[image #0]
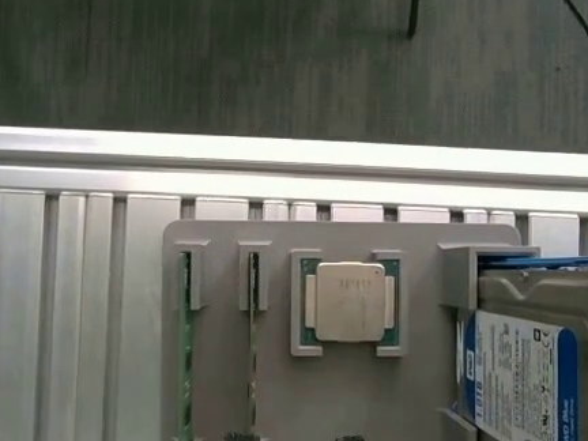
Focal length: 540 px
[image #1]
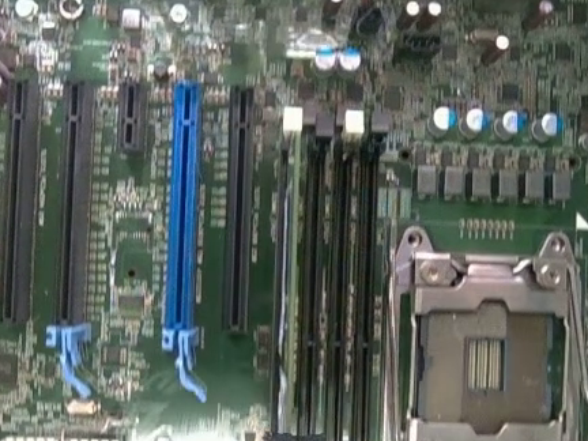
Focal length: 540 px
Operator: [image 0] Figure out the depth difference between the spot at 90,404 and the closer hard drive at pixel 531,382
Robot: ~7.5 centimetres
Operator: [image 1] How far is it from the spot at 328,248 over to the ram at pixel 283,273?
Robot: ~2.0 centimetres
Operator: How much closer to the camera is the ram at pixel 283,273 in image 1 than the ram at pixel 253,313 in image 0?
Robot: 8.2 centimetres
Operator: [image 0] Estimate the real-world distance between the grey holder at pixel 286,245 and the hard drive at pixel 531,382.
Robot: ~14.4 centimetres
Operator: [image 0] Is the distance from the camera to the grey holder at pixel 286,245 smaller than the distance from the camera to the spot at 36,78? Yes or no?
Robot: yes
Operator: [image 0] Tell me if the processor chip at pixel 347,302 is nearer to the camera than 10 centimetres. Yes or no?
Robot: no
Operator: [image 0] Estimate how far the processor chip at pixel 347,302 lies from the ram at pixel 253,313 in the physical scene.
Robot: ~5.2 centimetres
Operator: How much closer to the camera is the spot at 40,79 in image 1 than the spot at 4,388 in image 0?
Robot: 9.0 centimetres
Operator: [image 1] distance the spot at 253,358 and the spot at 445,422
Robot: ~7.7 centimetres
